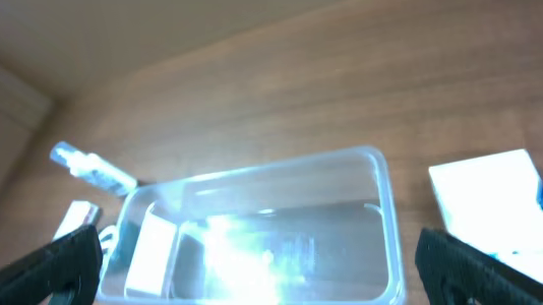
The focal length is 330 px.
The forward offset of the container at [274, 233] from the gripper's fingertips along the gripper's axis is 23 centimeters.
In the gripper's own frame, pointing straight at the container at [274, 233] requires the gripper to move down.
